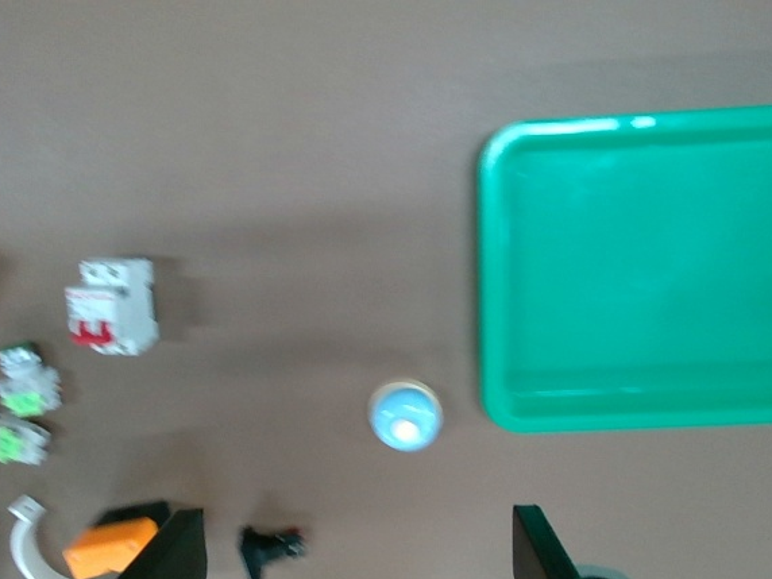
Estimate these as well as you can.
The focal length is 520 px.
1. Is the circuit breaker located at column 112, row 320 too wide to fit between gripper fingers that open to 30 mm? True or false?
True
2. Does the circuit breaker have to shift right or left so it's in the horizontal middle of the photo?
Right
